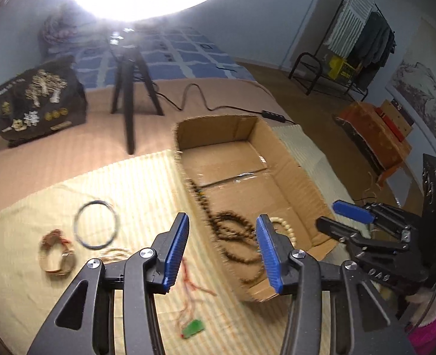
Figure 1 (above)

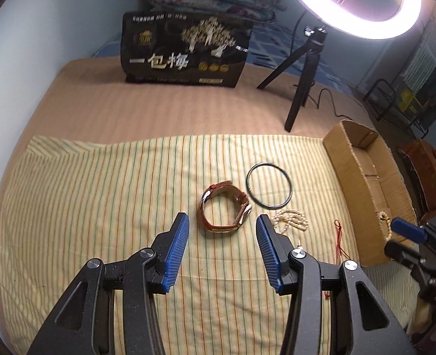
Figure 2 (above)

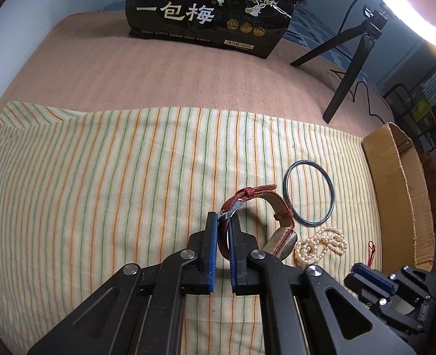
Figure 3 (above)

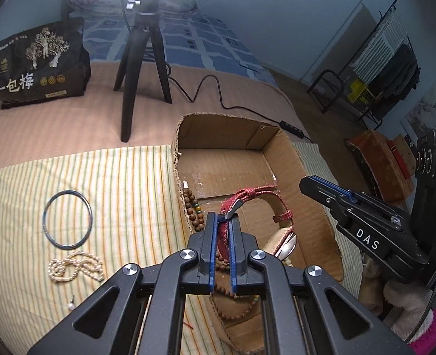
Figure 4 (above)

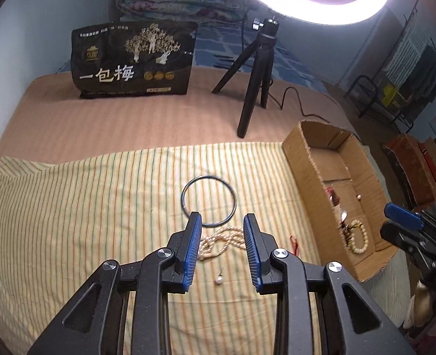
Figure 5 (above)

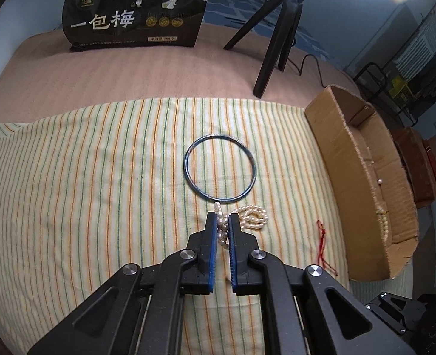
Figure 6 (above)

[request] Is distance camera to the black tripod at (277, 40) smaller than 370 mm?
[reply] Yes
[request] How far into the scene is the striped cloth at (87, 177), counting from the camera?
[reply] 131 mm
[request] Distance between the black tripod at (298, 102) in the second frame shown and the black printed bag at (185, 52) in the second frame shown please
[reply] 224 mm
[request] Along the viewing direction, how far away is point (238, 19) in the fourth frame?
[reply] 1055 mm
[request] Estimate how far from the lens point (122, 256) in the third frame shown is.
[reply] 111 mm
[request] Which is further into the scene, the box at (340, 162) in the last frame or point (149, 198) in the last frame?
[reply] The box at (340, 162) in the last frame
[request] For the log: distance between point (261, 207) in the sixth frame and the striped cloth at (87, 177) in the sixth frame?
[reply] 160 mm
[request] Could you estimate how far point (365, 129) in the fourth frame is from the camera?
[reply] 2074 mm
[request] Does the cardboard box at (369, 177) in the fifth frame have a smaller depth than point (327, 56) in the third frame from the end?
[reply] Yes
